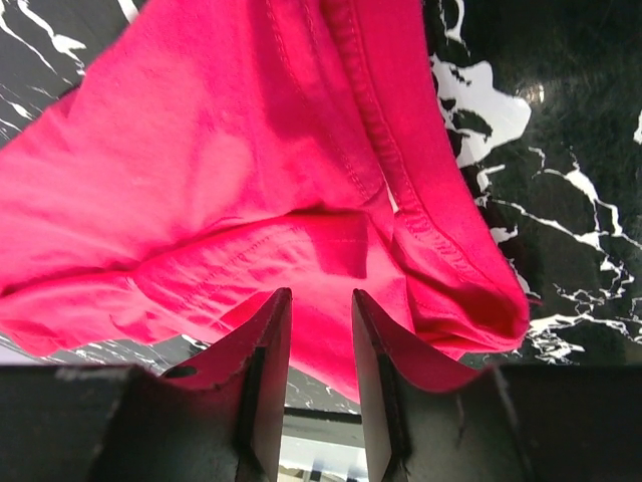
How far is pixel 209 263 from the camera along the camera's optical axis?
0.206 m

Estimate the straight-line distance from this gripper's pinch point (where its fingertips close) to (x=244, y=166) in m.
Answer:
0.059

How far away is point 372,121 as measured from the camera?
12.9 cm

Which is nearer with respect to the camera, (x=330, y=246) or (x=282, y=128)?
(x=282, y=128)

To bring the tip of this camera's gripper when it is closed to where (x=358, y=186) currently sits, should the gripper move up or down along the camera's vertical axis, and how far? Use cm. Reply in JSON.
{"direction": "up", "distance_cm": 4.0}

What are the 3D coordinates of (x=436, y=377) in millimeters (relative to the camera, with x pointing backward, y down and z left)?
(-72, 24, -20)

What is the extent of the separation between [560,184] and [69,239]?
0.270 metres

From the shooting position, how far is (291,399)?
47.8cm

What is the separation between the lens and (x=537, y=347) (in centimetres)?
23.5

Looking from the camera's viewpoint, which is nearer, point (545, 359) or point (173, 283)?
point (173, 283)

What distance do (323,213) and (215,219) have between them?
6.4 cm

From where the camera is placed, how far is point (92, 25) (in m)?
0.134

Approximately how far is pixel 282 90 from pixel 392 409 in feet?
0.289

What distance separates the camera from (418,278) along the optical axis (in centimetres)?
19.6

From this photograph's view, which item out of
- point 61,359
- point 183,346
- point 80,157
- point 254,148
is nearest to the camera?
point 254,148

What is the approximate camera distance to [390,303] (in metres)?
0.200

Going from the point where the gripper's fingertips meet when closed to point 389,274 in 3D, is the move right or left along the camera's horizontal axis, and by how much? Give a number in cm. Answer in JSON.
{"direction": "right", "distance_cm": 3.2}

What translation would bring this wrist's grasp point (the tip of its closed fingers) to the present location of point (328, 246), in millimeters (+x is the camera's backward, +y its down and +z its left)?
(-7, -19, -3)

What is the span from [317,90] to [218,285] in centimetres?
13.0

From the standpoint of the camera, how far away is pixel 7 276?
334mm

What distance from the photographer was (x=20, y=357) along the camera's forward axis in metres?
0.721

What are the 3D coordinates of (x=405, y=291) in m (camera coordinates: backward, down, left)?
(-0.192, 0.023, -0.039)

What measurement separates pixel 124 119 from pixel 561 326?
0.232 m

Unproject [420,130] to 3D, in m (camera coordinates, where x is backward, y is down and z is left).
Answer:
(-0.128, -0.038, -0.031)

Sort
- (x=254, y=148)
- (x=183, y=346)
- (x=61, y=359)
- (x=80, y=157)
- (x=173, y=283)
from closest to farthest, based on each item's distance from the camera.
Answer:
1. (x=254, y=148)
2. (x=80, y=157)
3. (x=173, y=283)
4. (x=183, y=346)
5. (x=61, y=359)

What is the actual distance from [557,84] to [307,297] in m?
0.153

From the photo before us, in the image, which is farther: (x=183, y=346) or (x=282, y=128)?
(x=183, y=346)
